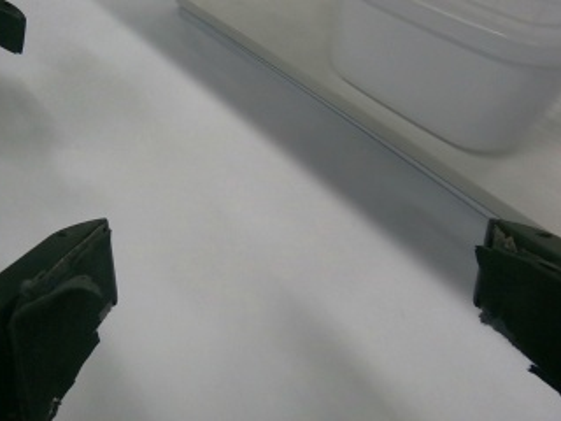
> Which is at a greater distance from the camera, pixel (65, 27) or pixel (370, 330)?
pixel (65, 27)
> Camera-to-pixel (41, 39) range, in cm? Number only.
27.7
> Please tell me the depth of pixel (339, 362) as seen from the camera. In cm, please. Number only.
15.7
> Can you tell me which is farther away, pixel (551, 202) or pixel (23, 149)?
pixel (23, 149)
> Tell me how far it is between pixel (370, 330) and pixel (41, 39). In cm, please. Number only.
30.5
